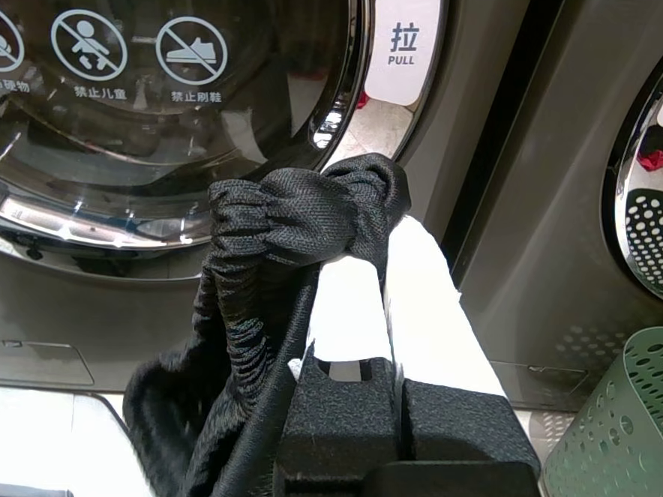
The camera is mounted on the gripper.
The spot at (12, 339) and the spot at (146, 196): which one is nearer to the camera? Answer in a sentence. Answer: Of the two, the spot at (12, 339) and the spot at (146, 196), the one nearest the camera is the spot at (146, 196).
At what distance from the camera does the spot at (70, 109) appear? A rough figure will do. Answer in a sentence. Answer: The depth of the spot at (70, 109) is 405 mm.
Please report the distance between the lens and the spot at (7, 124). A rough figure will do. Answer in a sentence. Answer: As far as I can tell, the spot at (7, 124) is 414 mm from the camera.
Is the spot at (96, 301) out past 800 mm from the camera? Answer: nope
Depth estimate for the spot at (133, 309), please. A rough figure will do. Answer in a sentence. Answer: The camera's distance to the spot at (133, 309) comes out to 589 mm.
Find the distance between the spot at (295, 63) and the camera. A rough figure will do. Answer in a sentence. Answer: The range from the camera to the spot at (295, 63) is 391 mm.
